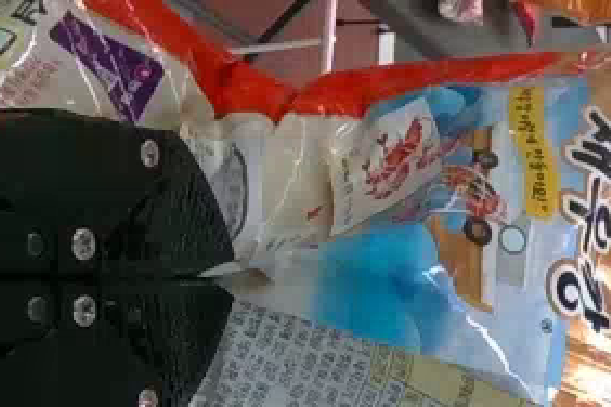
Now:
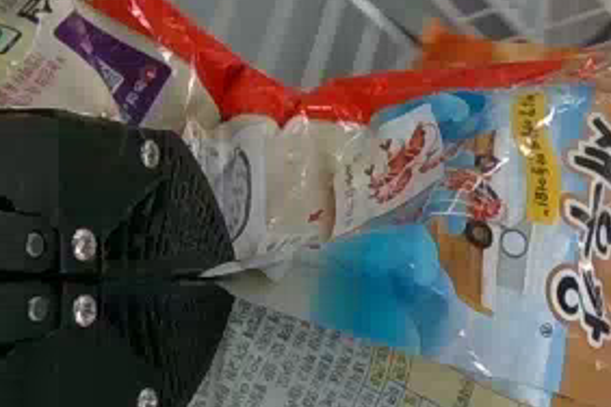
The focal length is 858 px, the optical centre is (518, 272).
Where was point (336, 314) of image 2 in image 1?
moved
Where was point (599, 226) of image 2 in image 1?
moved
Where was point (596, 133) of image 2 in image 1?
moved
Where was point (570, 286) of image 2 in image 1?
moved
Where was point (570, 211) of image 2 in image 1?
moved
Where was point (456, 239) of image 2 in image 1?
moved
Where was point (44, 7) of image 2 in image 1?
moved
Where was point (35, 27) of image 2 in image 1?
moved
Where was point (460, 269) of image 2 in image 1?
moved
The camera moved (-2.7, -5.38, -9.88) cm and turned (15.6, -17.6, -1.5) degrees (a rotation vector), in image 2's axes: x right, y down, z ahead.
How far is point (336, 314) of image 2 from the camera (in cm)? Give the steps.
Same point in image 1: it moved, so can't triangulate
Depth ≈ 17.0 cm
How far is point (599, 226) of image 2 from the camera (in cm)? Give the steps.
Same point in image 1: it moved, so can't triangulate
Depth ≈ 18.8 cm
